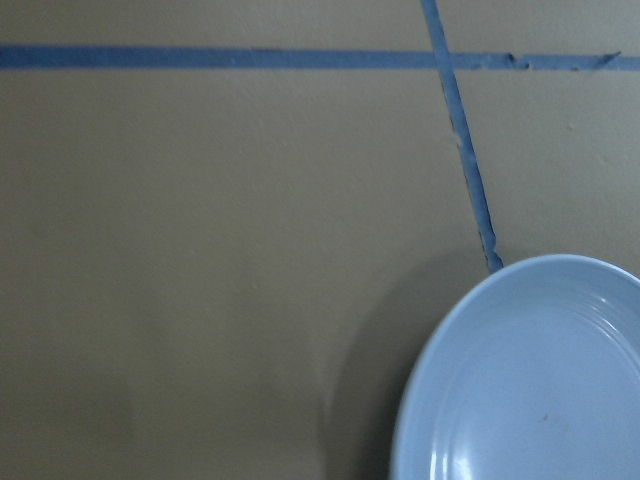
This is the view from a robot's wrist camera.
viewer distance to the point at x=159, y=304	18 centimetres.
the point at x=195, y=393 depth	18 centimetres.
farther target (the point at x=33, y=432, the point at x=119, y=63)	The point at x=119, y=63.
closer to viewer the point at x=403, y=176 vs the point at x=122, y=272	The point at x=122, y=272.
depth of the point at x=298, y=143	22 centimetres.
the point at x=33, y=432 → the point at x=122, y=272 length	6 centimetres.
